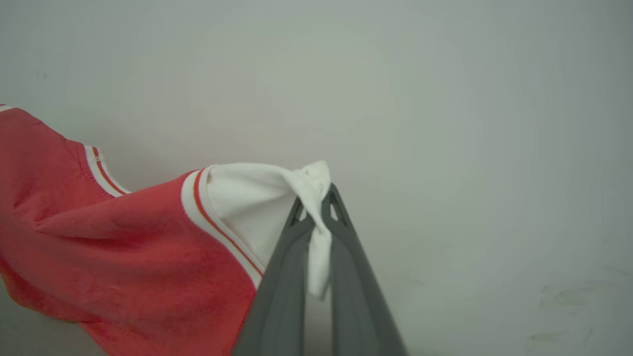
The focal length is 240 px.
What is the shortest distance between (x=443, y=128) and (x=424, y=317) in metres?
0.30

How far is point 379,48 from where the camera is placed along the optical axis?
0.23m

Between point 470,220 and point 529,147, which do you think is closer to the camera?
point 529,147

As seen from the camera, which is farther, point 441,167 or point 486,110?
point 441,167

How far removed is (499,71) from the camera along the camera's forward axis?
0.730 ft

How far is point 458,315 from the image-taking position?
35.8 cm

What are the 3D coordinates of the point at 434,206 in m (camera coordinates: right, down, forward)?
(0.142, 0.038, 0.288)

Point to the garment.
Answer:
[113, 257]

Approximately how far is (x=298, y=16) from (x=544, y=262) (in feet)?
1.38

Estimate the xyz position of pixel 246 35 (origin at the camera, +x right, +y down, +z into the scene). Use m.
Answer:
(-0.069, -0.137, 0.234)

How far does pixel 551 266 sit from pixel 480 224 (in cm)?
12.7

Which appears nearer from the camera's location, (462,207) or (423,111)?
(423,111)

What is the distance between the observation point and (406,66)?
231mm

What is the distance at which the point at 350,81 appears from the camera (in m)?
0.24

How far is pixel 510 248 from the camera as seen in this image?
300mm

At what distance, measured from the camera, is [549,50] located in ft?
0.69

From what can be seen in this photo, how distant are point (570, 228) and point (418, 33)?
29.8 cm

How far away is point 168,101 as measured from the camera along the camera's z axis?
0.27 metres
